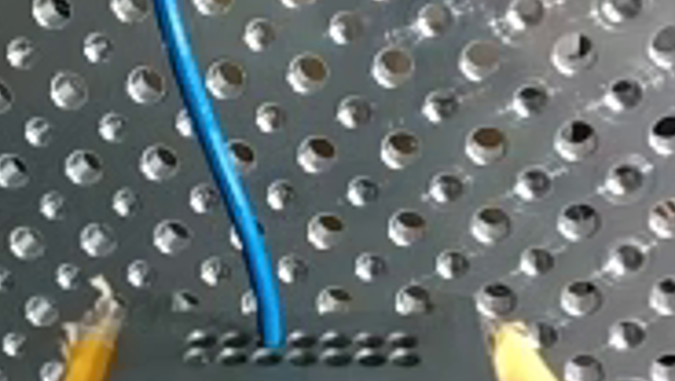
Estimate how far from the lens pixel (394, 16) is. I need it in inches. It's about 10in away.
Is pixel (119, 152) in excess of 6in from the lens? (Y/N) Y.
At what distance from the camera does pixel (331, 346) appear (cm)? The camera is 12cm from pixel (331, 346).
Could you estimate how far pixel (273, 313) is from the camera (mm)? About 124mm from the camera.
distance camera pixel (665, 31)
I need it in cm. The depth is 24cm.
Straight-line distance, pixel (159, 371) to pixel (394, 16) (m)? About 0.15m apart.
